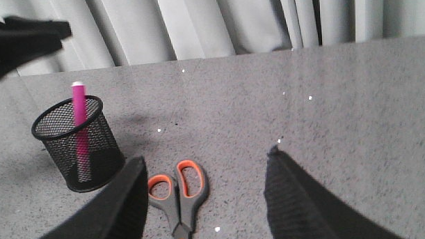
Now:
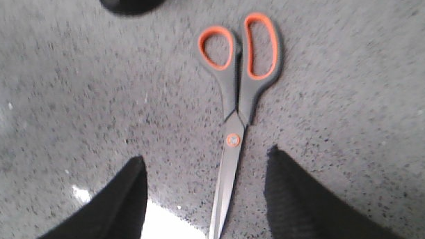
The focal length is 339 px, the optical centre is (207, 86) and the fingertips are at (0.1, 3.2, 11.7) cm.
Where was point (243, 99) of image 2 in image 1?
[184, 213]
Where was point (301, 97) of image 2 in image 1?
[226, 203]
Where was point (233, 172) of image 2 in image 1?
out of view
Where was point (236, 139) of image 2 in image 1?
out of view
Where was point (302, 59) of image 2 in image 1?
[221, 180]
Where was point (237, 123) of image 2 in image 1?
[182, 231]
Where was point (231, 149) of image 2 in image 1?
out of view
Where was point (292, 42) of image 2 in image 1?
[212, 172]
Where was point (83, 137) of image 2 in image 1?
out of view
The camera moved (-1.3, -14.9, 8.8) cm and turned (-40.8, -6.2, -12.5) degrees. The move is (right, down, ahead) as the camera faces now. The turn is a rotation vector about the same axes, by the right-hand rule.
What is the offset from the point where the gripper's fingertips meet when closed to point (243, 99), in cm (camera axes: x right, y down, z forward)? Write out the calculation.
Same point in image 1: (184, 213)
Lens distortion: small
Without the rotation = (184, 213) rotated by (40.8, 6.2, 12.5) degrees = (223, -41)
Disparity in y = -41 - 99 = -140 px
Pixels from centre = -41 - 86 = -127 px
Depth = (focal length * move down - pixels from centre * move ahead) / disparity = (339 * (-14.9) - (-127) * 8.8) / (-140) = (-5051.1 - (-1117.6)) / (-140) = -3933.5 / (-140) = 28.1 cm
Right of the camera = (x - centre x) * depth / focal length = (243 - 207) * 28.1 / 339 = 3.0 cm
Down from the camera = (y - centre y) * depth / focal length = (99 - 86) * 28.1 / 339 = 1.1 cm
Offset = (right, down, depth) - fingertips = (3.0, 1.1, 28.1) - (0.1, 3.2, 11.7) = (2.9, -2.1, 16.4) cm
Between the fingers? no
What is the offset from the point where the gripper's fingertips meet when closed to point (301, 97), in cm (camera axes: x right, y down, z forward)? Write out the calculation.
Same point in image 1: (226, 203)
Lens distortion: small
Without the rotation = (226, 203) rotated by (40.8, 6.2, 12.5) degrees = (266, -42)
Disparity in y = -42 - 97 = -139 px
Pixels from centre = -42 - 86 = -128 px
Depth = (focal length * move down - pixels from centre * move ahead) / disparity = (339 * (-14.9) - (-128) * 8.8) / (-139) = (-5051.1 - (-1126.4)) / (-139) = -3924.7 / (-139) = 28.2 cm
Right of the camera = (x - centre x) * depth / focal length = (301 - 207) * 28.2 / 339 = 7.8 cm
Down from the camera = (y - centre y) * depth / focal length = (97 - 86) * 28.2 / 339 = 0.9 cm
Offset = (right, down, depth) - fingertips = (7.8, 0.9, 28.2) - (0.1, 3.2, 11.7) = (7.7, -2.3, 16.5) cm
Between the fingers? no
